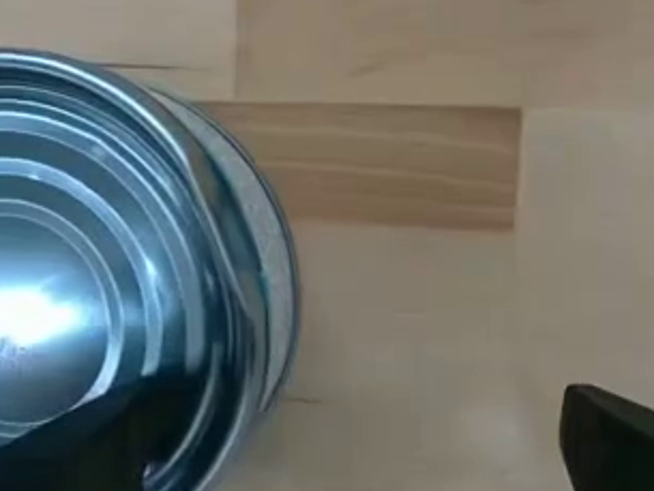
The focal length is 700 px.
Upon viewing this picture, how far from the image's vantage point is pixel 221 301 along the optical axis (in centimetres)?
9.9

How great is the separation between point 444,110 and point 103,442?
0.259ft

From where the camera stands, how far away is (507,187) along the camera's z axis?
12.4 centimetres

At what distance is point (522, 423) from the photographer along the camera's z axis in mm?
127

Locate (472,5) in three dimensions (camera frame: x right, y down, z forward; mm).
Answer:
(25, -41, 122)

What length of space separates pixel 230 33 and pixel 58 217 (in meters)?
0.048

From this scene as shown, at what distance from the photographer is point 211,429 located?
10.2cm

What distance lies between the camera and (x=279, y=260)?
0.117m

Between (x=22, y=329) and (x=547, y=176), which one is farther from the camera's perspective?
(x=547, y=176)

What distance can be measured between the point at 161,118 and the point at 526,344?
0.244 feet

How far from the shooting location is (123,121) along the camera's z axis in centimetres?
9.7

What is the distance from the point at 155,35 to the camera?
12.8 centimetres

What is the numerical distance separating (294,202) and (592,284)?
55mm

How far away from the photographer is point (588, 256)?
124 mm

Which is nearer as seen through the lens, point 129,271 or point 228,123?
point 129,271

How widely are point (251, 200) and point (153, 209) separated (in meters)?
0.018

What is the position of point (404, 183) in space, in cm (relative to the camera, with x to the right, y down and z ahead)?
(1.4, -1.1, 12.6)

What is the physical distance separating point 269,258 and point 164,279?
1.9cm

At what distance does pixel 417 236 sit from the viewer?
0.126 m

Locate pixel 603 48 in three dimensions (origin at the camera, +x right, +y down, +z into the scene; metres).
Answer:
(0.046, -0.033, 0.121)
